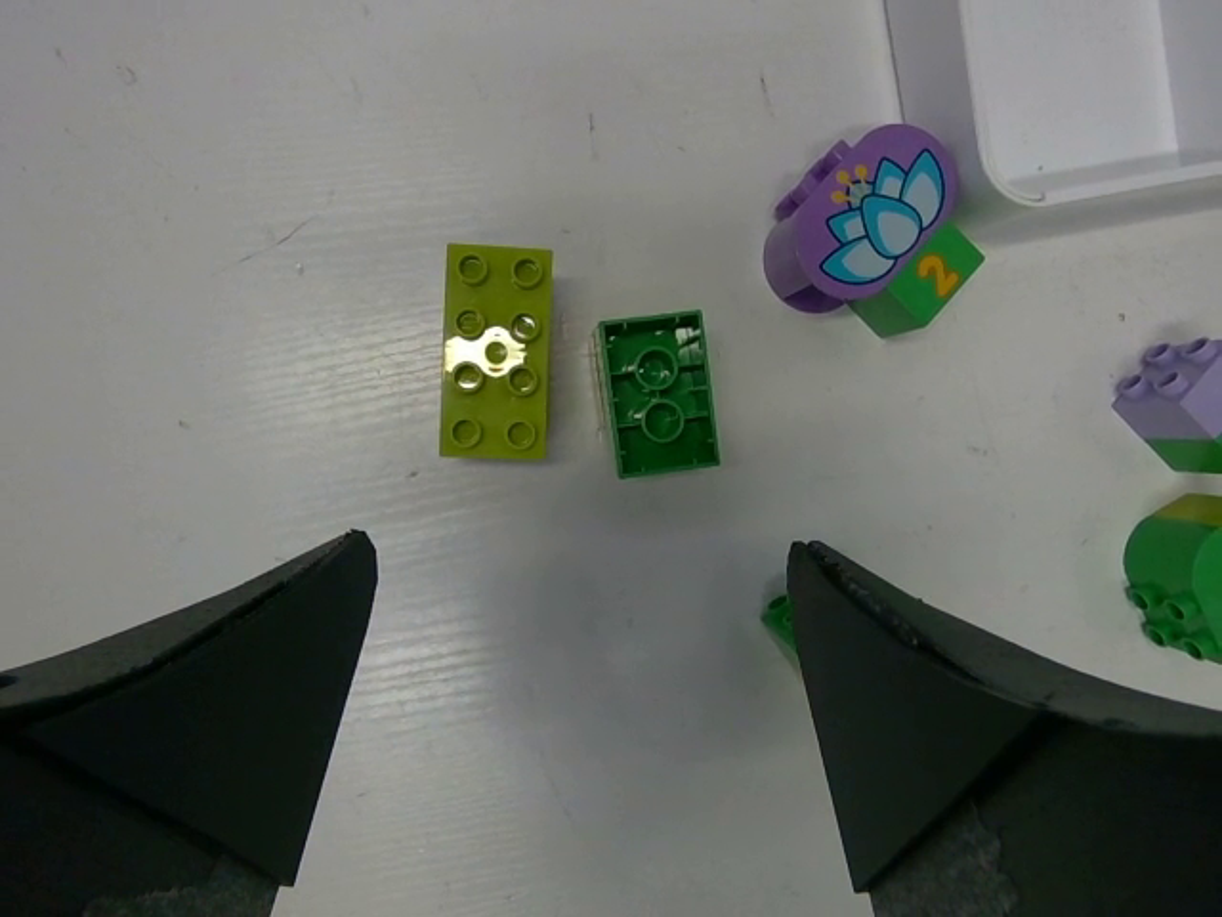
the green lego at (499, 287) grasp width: 3.0 centimeters
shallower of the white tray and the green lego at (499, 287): the green lego
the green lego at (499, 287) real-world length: 6.2 centimeters
